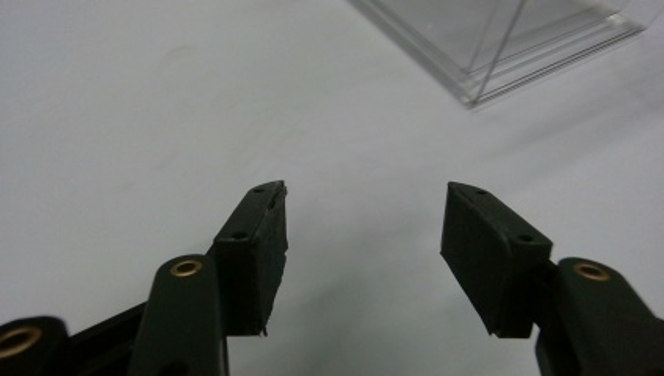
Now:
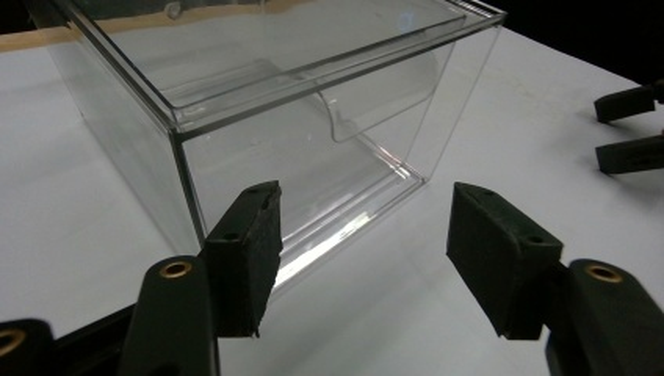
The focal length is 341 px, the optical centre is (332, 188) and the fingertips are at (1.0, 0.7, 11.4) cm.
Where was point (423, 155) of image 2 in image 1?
[642, 9]
